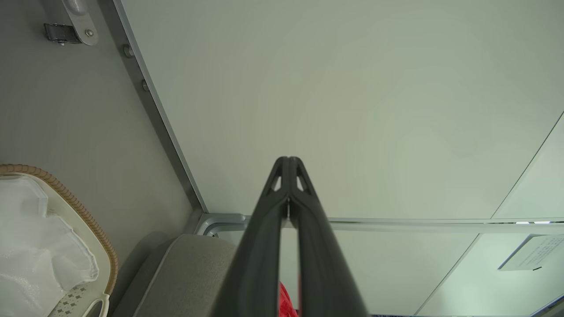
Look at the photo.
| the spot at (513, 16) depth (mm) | 399 |
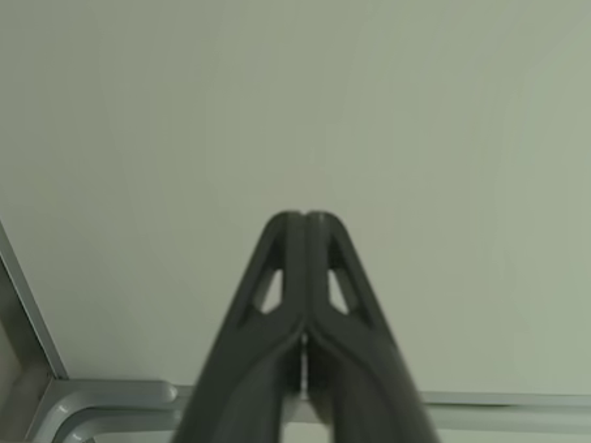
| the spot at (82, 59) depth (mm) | 609 |
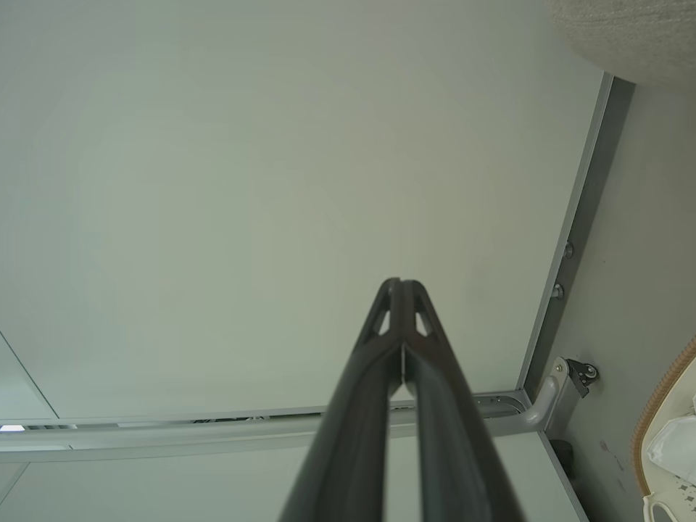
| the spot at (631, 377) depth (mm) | 580 |
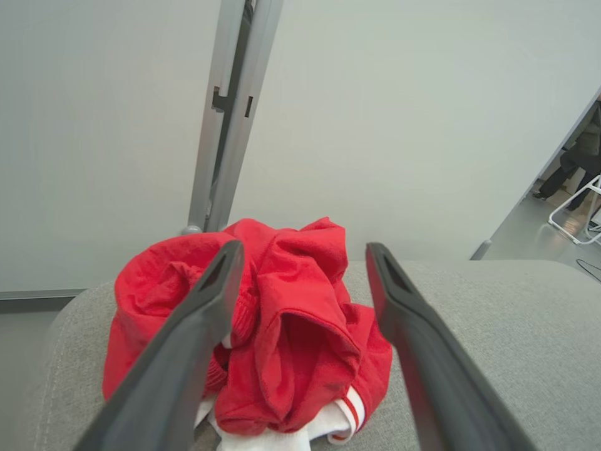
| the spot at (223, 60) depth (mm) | 465 |
